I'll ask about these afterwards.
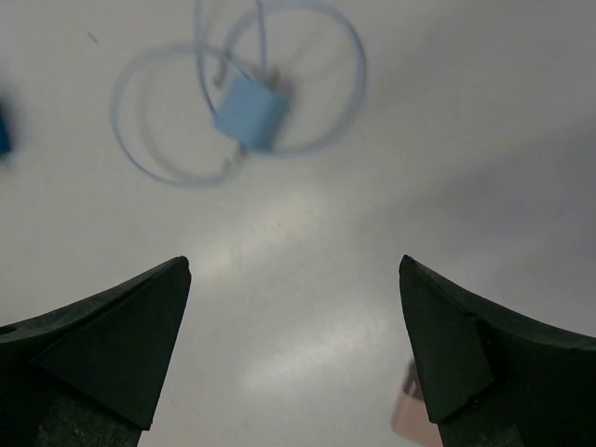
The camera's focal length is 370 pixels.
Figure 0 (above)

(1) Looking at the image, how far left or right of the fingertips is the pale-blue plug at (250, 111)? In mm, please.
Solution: 38 left
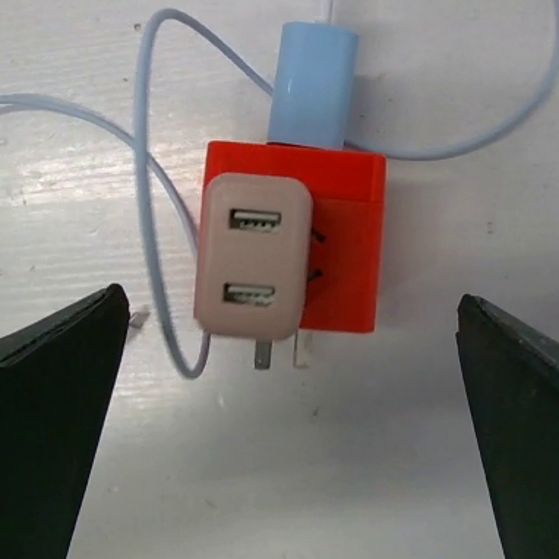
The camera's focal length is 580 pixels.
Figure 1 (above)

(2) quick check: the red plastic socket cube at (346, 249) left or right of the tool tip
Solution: right
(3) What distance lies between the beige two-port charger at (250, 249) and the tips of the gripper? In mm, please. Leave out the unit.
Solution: 21
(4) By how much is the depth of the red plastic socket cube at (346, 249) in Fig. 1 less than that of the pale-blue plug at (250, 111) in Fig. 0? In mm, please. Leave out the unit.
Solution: 95
